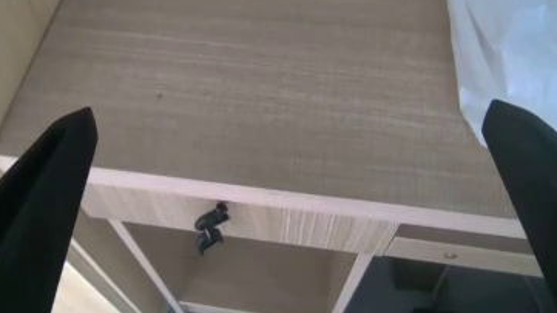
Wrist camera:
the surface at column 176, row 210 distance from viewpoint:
429 mm
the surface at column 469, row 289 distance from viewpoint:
1041 mm
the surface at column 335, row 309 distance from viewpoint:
758 mm
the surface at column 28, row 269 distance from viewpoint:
88 mm
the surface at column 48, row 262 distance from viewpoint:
96 mm
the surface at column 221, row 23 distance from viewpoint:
426 mm
